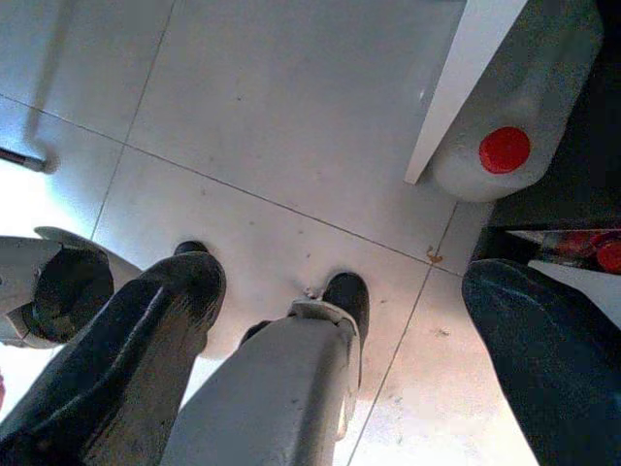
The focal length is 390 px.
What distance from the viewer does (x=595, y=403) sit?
6.1cm

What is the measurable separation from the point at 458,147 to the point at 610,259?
0.591ft

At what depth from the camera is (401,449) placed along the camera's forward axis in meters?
0.619

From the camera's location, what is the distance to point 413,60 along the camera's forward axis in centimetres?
59.7

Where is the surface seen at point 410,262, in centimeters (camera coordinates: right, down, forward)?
(15.6, 5.2, 60.5)

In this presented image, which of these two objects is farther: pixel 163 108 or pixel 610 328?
pixel 163 108

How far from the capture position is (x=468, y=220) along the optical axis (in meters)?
0.585

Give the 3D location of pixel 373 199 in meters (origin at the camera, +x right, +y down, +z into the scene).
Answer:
(0.099, -0.046, 0.614)

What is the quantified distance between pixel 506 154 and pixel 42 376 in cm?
42.9

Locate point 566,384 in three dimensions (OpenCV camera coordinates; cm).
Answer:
(4.4, 2.7, 6.7)

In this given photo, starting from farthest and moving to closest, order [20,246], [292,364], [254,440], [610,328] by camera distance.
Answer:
1. [20,246]
2. [292,364]
3. [254,440]
4. [610,328]

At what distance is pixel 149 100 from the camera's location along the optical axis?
2.254 feet

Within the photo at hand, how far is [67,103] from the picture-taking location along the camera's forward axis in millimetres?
717

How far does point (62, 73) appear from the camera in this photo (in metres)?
0.717

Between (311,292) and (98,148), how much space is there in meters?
0.468

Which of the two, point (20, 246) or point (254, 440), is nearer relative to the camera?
point (254, 440)

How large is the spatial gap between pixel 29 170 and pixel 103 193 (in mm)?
168

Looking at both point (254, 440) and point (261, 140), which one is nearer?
point (254, 440)

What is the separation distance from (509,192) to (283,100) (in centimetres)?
37.5

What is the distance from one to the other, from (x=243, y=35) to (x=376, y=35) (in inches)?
8.75

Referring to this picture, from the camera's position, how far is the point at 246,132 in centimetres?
65.4

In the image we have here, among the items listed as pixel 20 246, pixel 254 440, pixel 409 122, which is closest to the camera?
pixel 254 440

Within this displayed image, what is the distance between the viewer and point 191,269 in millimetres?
88
